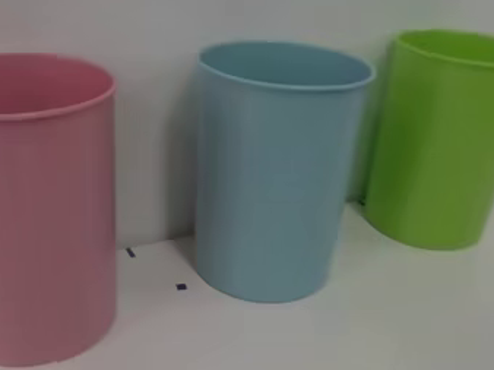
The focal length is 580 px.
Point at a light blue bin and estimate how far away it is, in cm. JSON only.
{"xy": [278, 174], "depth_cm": 50.8}
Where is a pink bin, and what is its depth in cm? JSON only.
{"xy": [9, 212], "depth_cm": 41.0}
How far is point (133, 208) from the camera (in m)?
0.64
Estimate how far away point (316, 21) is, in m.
0.62
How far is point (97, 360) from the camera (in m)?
0.50
